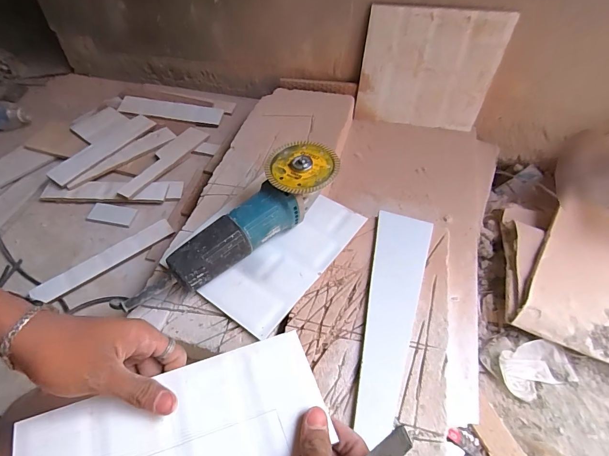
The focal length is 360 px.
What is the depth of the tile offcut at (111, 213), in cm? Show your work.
Endpoints: (90, 211), (134, 218)
Real size: about 8.5 cm
Apparent size = sqrt((134 - 90)^2 + (218 - 211)^2) = 45 px
Depth = focal length * real size / apparent size = 360 * 8.5 / 45 = 68.0 cm
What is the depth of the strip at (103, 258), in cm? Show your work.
Endpoints: (32, 299), (171, 226)
Real size: about 26.7 cm
Apparent size = sqrt((171 - 32)^2 + (299 - 226)^2) = 157 px
Depth = focal length * real size / apparent size = 360 * 26.7 / 157 = 61.2 cm
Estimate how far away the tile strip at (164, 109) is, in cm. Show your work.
Endpoints: (119, 104), (221, 118)
Real size: about 24.2 cm
Apparent size = sqrt((221 - 119)^2 + (118 - 104)^2) = 103 px
Depth = focal length * real size / apparent size = 360 * 24.2 / 103 = 84.6 cm
